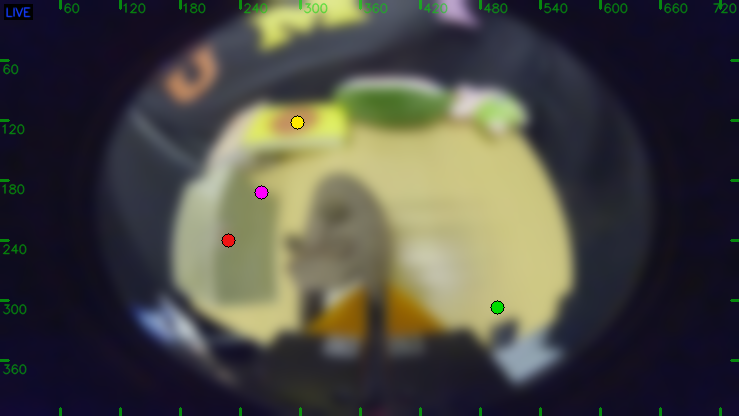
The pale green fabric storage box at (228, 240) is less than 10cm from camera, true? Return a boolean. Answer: False
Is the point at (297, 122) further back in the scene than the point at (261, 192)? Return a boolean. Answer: True
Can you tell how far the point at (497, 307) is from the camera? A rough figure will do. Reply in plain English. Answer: The point at (497, 307) has a depth from the camera of 26cm.
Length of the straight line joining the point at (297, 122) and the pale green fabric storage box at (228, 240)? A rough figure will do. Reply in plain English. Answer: As the crow flies, the point at (297, 122) to the pale green fabric storage box at (228, 240) is 37cm.
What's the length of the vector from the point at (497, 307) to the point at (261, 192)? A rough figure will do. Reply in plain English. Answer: Taking depth into account, the point at (497, 307) and the point at (261, 192) are 54cm apart.
